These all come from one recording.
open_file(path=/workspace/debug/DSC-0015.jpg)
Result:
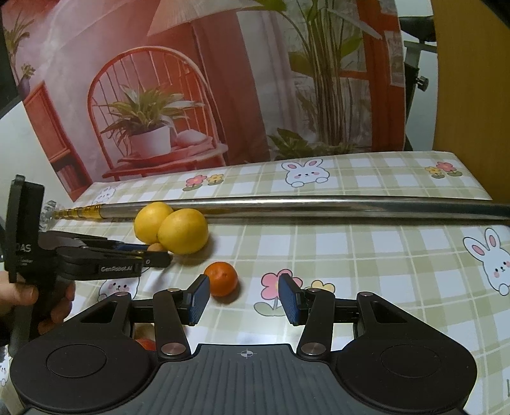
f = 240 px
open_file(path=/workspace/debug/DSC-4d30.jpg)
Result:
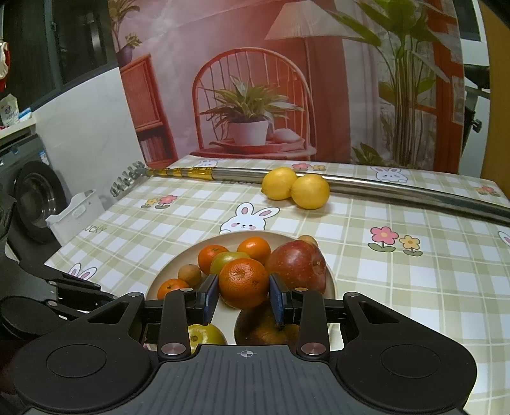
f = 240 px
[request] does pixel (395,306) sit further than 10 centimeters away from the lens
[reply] Yes.
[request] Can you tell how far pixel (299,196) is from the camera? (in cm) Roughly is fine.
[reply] 35
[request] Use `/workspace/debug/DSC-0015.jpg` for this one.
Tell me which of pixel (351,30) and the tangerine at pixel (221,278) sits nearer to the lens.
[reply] tangerine at pixel (221,278)
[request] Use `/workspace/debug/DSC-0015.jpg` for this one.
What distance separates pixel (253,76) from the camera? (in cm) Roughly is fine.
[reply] 49
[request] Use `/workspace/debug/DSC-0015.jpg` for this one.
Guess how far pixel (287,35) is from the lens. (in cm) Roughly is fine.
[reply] 41
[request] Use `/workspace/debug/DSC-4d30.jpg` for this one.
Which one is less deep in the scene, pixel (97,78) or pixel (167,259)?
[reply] pixel (167,259)
